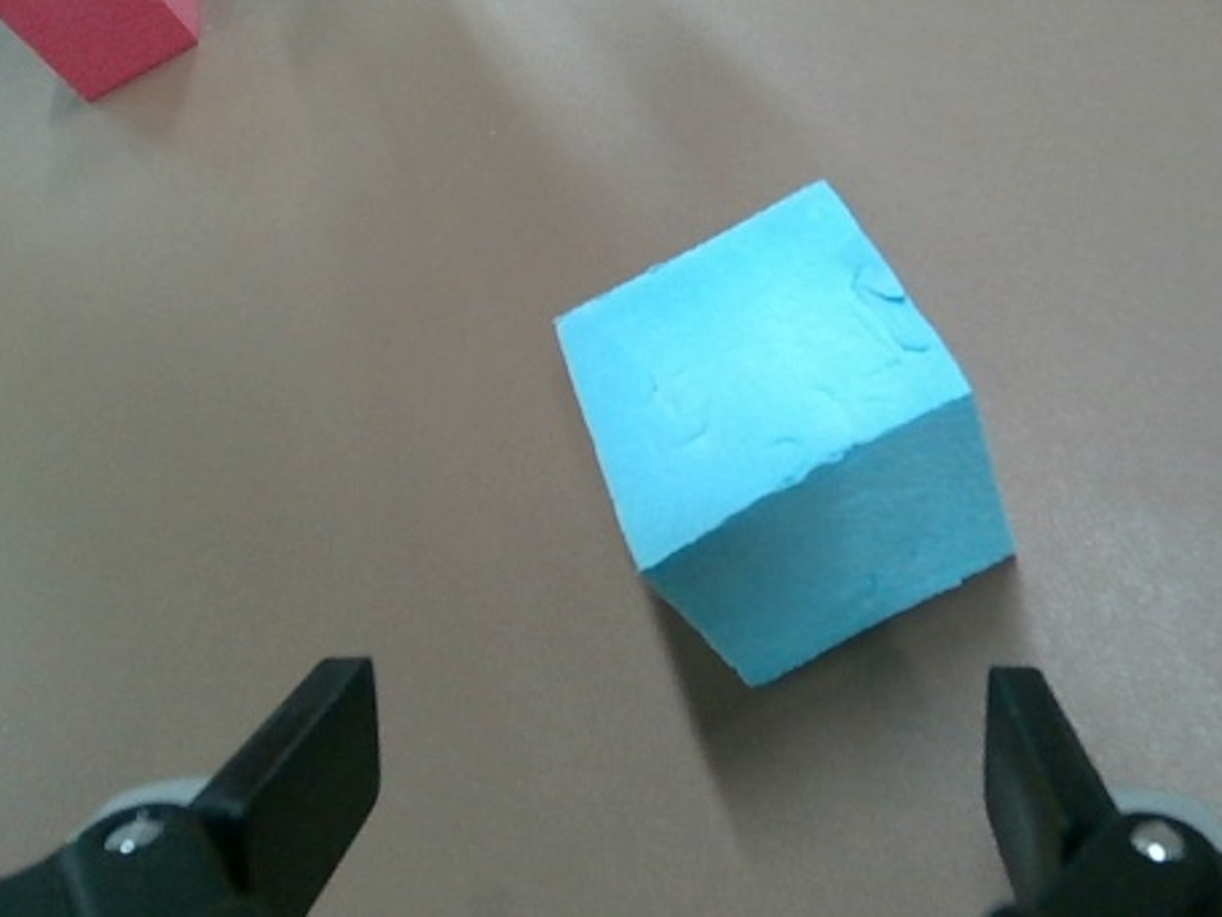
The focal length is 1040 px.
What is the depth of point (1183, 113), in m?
0.267
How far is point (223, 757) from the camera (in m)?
0.237
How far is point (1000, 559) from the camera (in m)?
0.209
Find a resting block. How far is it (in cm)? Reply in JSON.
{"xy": [781, 414], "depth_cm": 17.3}
